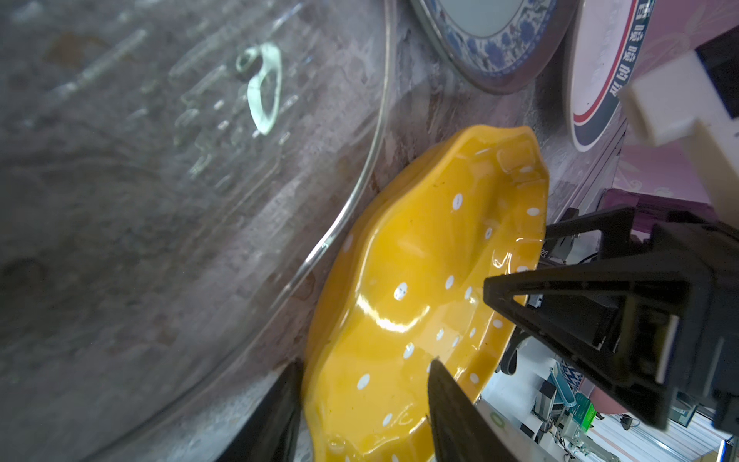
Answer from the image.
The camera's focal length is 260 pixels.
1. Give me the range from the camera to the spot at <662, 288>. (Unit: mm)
Maybe 98 millimeters.
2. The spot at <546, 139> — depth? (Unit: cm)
Roughly 21.3 centimeters from the viewpoint.
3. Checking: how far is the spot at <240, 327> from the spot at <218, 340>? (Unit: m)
Around 0.007 meters.
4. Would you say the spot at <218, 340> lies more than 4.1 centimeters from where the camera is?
Yes.
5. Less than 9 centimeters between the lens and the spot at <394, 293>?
No.
